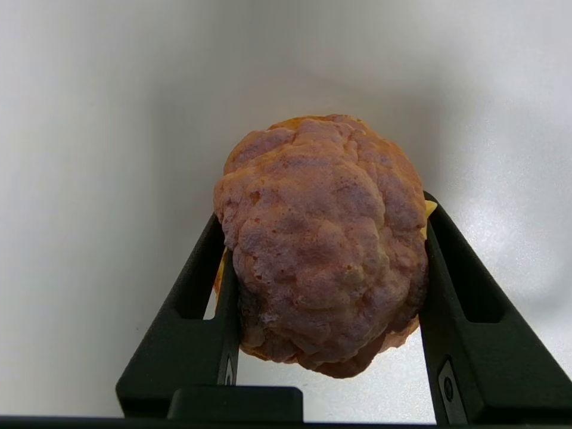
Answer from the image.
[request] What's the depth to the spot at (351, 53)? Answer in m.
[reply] 0.133 m
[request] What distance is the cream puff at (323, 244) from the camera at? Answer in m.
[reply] 0.096 m
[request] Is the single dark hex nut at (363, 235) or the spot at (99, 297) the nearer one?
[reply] No single dark hex nut visible
